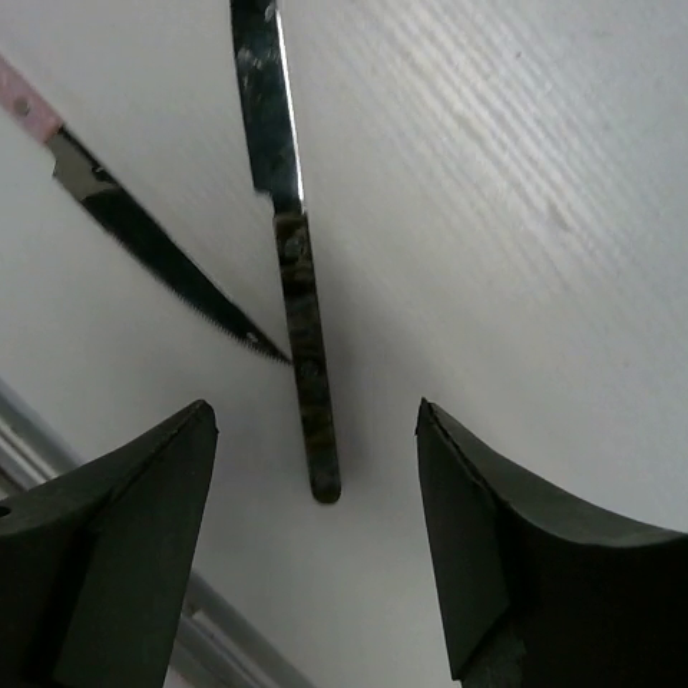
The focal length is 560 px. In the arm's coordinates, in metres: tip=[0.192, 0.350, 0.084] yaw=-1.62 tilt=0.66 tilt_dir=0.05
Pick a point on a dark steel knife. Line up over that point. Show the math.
Dark steel knife: at (82, 172)
Going straight down, the gripper lands at: (337, 354)
Gap right in the image ≈ -0.095 m
Gap up in the image ≈ 0.067 m
Image right, in the arm's axes = (cos(yaw), sin(yaw)) = (cos(-1.62), sin(-1.62)) = (-0.049, -0.999)
Image up, in the arm's axes = (-sin(yaw), cos(yaw)) = (0.999, -0.049)
Move = gap right × image right + gap up × image up = -0.095 × (-0.049, -0.999) + 0.067 × (0.999, -0.049) = (0.072, 0.092) m
New position = tip + move = (0.192, 0.350) + (0.072, 0.092) = (0.264, 0.442) m
Distance to move = √(0.072² + 0.092²) = 0.117 m
Already lined up (within 0.02 m)? 0.117 ≥ 0.02, so no
